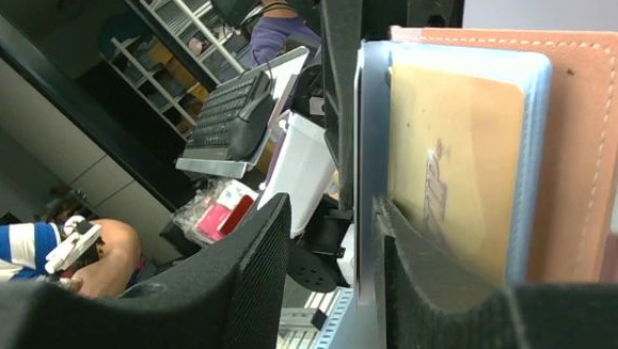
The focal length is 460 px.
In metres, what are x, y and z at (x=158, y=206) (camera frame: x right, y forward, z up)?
(-1.280, 4.096, -0.267)

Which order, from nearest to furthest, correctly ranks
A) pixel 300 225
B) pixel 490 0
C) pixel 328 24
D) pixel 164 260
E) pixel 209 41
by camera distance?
pixel 328 24
pixel 300 225
pixel 490 0
pixel 209 41
pixel 164 260

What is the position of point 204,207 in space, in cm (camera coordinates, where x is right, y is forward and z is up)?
(-81.7, 375.0, -25.5)

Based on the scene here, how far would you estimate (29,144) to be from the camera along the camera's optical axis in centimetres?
412.7

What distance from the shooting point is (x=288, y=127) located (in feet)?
1.298

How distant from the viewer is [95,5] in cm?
422.2

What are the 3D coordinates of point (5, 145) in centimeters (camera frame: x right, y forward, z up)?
(-261.5, 419.1, 25.9)

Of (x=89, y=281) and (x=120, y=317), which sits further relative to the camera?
(x=89, y=281)

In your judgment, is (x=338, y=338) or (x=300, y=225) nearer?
(x=300, y=225)

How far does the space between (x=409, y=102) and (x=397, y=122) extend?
0.010 meters

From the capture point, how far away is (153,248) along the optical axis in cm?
442.1

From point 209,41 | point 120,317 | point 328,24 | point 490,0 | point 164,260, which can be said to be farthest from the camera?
point 164,260

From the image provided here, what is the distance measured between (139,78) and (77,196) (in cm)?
121.0

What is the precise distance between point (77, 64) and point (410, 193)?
4529mm

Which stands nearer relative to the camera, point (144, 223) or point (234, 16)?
point (234, 16)

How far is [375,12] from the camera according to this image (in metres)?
0.205

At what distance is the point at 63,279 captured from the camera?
0.926m

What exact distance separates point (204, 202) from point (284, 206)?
3.820 meters

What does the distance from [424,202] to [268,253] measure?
4.6cm

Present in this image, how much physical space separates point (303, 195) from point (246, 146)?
0.170 metres

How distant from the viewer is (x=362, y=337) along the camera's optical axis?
72.7cm

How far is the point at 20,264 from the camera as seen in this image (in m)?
1.011

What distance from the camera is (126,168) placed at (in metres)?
3.967
